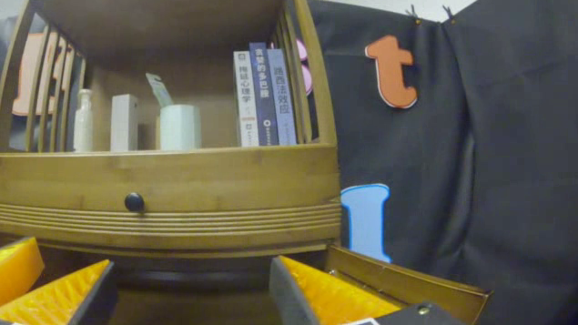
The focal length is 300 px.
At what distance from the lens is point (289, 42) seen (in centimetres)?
63.1

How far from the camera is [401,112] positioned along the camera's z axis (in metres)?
0.919

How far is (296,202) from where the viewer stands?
0.389m

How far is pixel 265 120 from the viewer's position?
0.604 meters

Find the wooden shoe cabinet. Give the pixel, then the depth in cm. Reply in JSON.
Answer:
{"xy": [163, 185], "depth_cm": 34.6}

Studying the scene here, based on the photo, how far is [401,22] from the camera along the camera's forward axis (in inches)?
39.64

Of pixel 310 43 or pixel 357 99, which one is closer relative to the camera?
pixel 310 43

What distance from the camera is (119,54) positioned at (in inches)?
27.50

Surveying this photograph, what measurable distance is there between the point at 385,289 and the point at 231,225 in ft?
0.684

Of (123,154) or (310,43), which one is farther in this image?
(310,43)

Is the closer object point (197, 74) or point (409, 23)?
point (197, 74)

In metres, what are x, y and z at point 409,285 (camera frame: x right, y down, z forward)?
(0.124, 0.128, 0.243)

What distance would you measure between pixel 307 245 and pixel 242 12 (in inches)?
22.80

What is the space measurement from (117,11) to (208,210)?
0.552 meters

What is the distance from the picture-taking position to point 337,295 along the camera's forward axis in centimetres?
11.9

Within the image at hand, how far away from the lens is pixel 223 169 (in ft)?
1.212

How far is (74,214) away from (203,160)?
7.81 inches

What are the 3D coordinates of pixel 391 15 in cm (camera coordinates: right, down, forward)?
(46.7, -62.8, 100.7)
